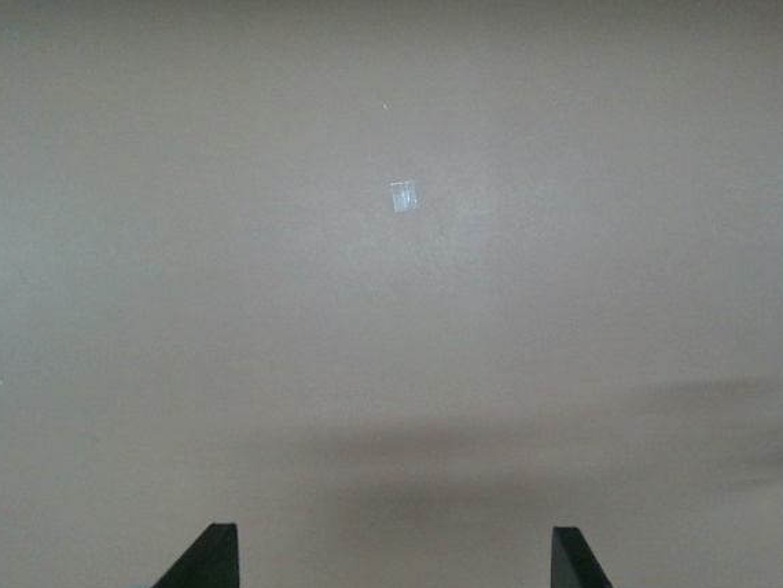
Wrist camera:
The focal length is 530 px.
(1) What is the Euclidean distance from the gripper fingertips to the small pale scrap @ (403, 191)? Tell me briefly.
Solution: Roughly 17.0 inches.
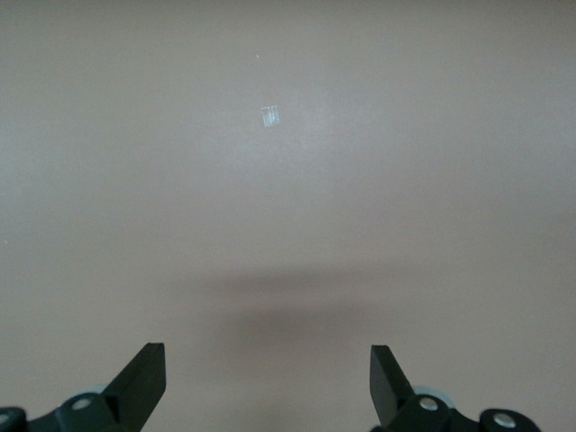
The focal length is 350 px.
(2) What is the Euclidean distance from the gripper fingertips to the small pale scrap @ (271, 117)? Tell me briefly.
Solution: Roughly 16.9 inches.
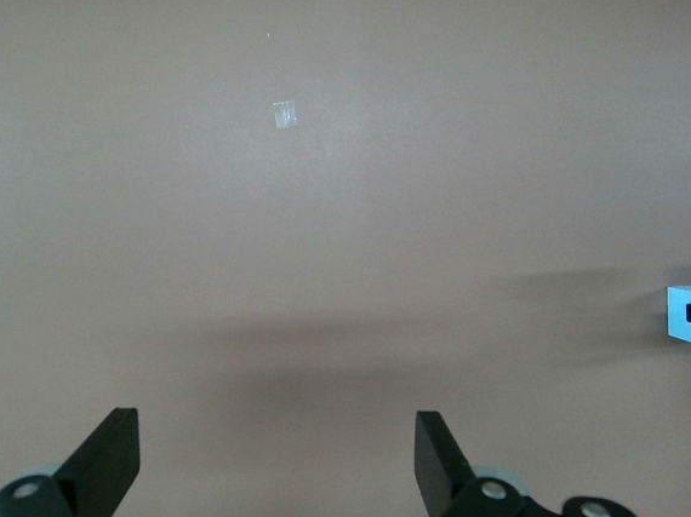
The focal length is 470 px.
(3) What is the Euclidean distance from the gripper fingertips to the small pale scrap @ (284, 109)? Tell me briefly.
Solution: Roughly 17.0 inches.
